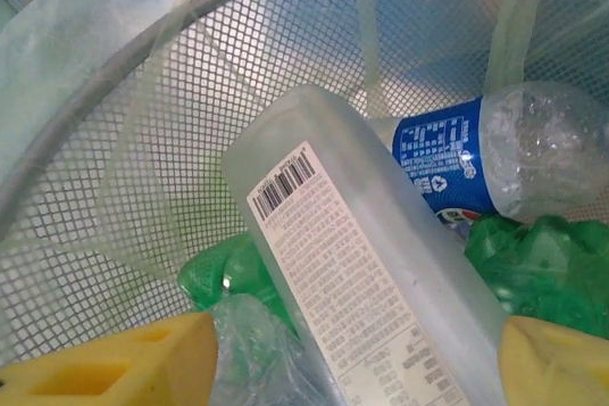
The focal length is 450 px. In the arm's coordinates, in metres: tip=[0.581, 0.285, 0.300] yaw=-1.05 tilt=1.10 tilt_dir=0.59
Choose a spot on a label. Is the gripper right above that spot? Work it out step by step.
Label: pixel (405, 398)
Spot straight below the gripper: (377, 379)
Offset right in the image ≈ 0.007 m
Offset up in the image ≈ -0.005 m
Image right, in the arm's axes = (cos(yaw), sin(yaw)) = (cos(-1.05), sin(-1.05)) = (0.498, -0.867)
Image up, in the arm's axes = (-sin(yaw), cos(yaw)) = (0.867, 0.498)
Move = offset right × image right + offset up × image up = 0.007 × (0.498, -0.867) + (-0.005) × (0.867, 0.498) = (-0.001, -0.009) m
New position = tip + move = (0.581, 0.285) + (-0.001, -0.009) = (0.580, 0.276) m
Distance to move = √((-0.001)² + (-0.009)²) = 0.009 m
Lined up (within 0.02 m)? 0.009 < 0.02, so yes
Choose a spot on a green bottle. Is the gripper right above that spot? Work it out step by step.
Green bottle: pixel (551, 270)
Spot straight below the gripper: (377, 379)
Offset right in the image ≈ 0.061 m
Offset up in the image ≈ 0.039 m
Image right, in the arm's axes = (cos(yaw), sin(yaw)) = (cos(-1.05), sin(-1.05)) = (0.498, -0.867)
Image up, in the arm's axes = (-sin(yaw), cos(yaw)) = (0.867, 0.498)
Move = offset right × image right + offset up × image up = 0.061 × (0.498, -0.867) + 0.039 × (0.867, 0.498) = (0.064, -0.033) m
New position = tip + move = (0.581, 0.285) + (0.064, -0.033) = (0.645, 0.252) m
Distance to move = √(0.064² + (-0.033)²) = 0.072 m
Lined up (within 0.02 m)? 0.072 ≥ 0.02, so no
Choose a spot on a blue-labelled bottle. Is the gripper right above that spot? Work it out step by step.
Blue-labelled bottle: pixel (528, 150)
Spot straight below the gripper: (377, 379)
Offset right in the image ≈ 0.061 m
Offset up in the image ≈ 0.086 m
Image right, in the arm's axes = (cos(yaw), sin(yaw)) = (cos(-1.05), sin(-1.05)) = (0.498, -0.867)
Image up, in the arm's axes = (-sin(yaw), cos(yaw)) = (0.867, 0.498)
Move = offset right × image right + offset up × image up = 0.061 × (0.498, -0.867) + 0.086 × (0.867, 0.498) = (0.105, -0.010) m
New position = tip + move = (0.581, 0.285) + (0.105, -0.010) = (0.686, 0.275) m
Distance to move = √(0.105² + (-0.010)²) = 0.105 m
Lined up (within 0.02 m)? 0.105 ≥ 0.02, so no
